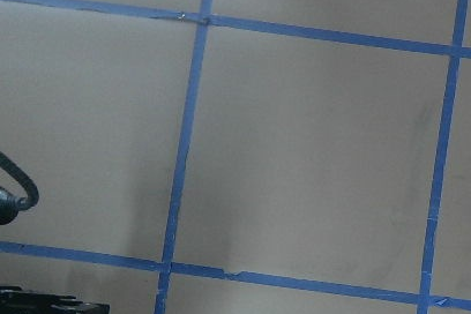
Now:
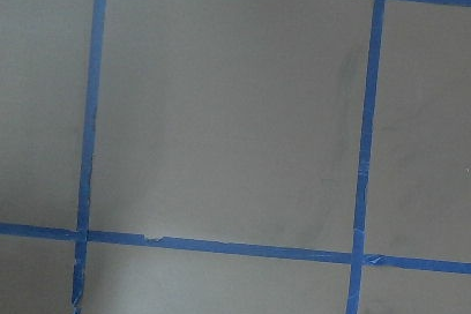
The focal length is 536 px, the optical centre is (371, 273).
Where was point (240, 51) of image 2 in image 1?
[322, 102]
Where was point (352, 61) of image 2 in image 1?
[426, 114]
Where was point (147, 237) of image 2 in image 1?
[226, 271]
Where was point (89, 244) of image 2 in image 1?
[172, 275]
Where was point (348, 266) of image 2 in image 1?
[414, 306]
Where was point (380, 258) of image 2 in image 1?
[446, 299]
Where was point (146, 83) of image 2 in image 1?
[234, 129]
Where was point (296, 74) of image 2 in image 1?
[373, 124]
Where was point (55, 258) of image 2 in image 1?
[140, 287]
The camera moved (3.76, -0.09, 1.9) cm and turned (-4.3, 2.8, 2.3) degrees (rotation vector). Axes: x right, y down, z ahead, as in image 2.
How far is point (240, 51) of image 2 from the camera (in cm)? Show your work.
Same point in image 1: (322, 102)
Lens distortion: small
Without the rotation = (322, 102) rotated by (4.3, -2.8, -2.3) degrees = (286, 58)
Parallax in x = 286 - 240 = 46 px
Pixels from centre = 286 - 371 = -85 px
Depth = (focal length * move right - pixels from centre * move ahead) / parallax = (536 * 3.76 - (-85) * 1.9) / 46 = (2015.36 - (-161.5)) / 46 = 2176.86 / 46 = 47.3 cm
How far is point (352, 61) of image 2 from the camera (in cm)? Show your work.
Same point in image 1: (426, 114)
Lens distortion: small
Without the rotation = (426, 114) rotated by (4.3, -2.8, -2.3) degrees = (393, 68)
Parallax in x = 393 - 352 = 41 px
Pixels from centre = 393 - 371 = 22 px
Depth = (focal length * move right - pixels from centre * move ahead) / parallax = (536 * 3.76 - 22 * 1.9) / 41 = (2015.36 - 41.8) / 41 = 1973.56 / 41 = 48.1 cm
